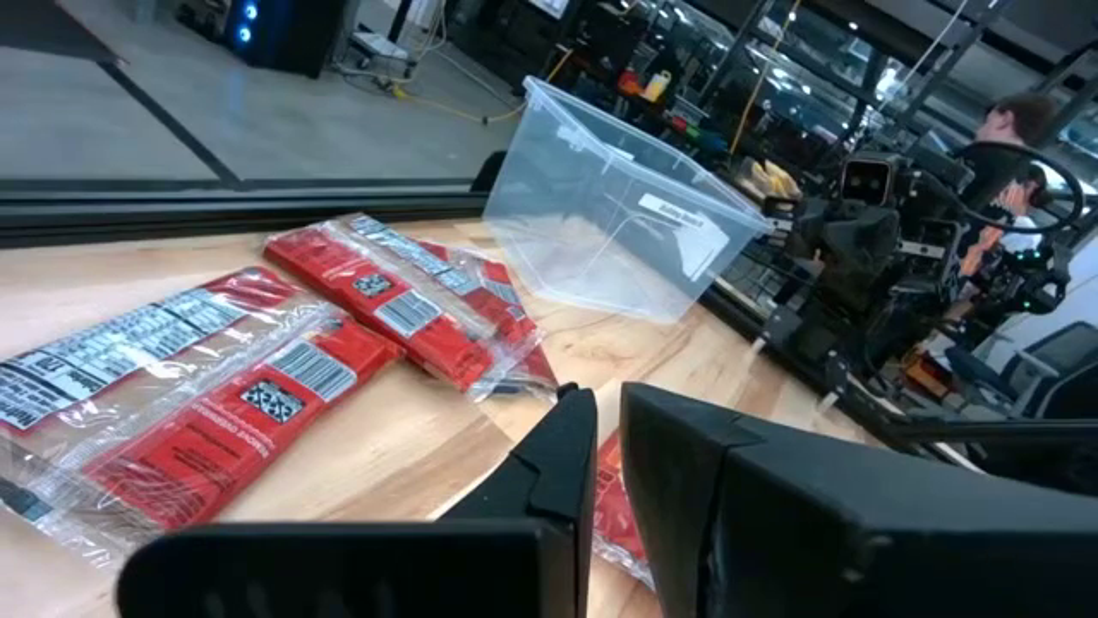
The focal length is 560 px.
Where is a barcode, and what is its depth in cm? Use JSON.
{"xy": [318, 371], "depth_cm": 28.6}
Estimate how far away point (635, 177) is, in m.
0.465
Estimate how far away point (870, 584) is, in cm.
3.6
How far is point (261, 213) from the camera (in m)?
0.383
